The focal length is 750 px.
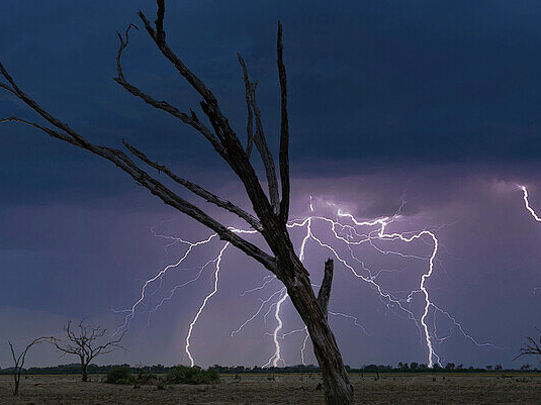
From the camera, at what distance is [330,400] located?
9917 mm

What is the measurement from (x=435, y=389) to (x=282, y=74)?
39.7 m

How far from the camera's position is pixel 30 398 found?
3680cm

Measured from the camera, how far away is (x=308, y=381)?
71.7m

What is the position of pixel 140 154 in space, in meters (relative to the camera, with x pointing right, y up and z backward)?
(-1.83, 0.69, -10.60)

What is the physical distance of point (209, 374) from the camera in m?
61.7

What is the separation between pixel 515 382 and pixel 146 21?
58937 millimetres

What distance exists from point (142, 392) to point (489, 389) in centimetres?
2063

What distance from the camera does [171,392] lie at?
43.1 metres

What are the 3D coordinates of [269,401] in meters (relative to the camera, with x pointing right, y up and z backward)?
(-0.02, -8.53, -32.75)

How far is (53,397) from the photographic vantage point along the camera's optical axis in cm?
3804

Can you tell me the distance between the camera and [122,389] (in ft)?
160

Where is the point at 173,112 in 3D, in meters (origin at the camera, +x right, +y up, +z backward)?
(-1.29, 1.21, -10.02)

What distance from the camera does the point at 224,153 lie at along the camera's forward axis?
388 inches

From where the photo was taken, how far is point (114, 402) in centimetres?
3317
